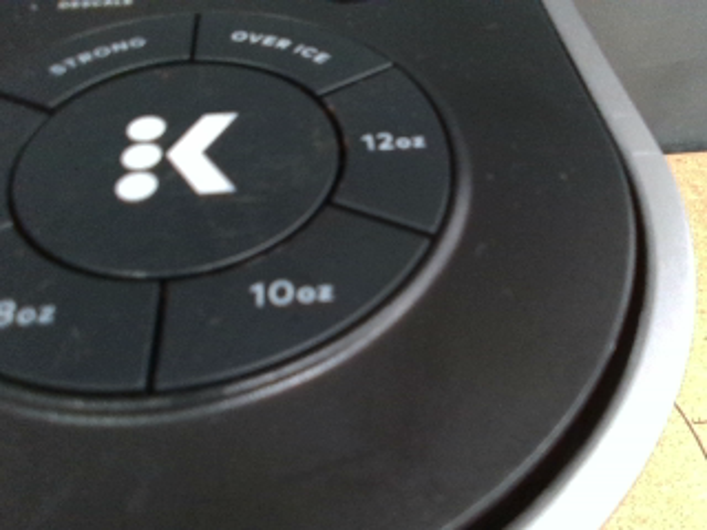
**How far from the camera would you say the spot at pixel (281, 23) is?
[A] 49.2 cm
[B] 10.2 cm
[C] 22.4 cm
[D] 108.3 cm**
[B] 10.2 cm

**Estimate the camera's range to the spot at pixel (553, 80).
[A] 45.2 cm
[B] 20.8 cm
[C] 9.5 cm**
[C] 9.5 cm

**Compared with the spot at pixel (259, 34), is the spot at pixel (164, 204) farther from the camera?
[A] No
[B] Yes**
[A] No

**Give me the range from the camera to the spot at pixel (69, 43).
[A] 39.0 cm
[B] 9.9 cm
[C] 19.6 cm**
[B] 9.9 cm

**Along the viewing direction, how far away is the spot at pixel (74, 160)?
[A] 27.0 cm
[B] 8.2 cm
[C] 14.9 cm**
[B] 8.2 cm

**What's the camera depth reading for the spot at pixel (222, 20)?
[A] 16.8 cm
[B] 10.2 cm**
[B] 10.2 cm

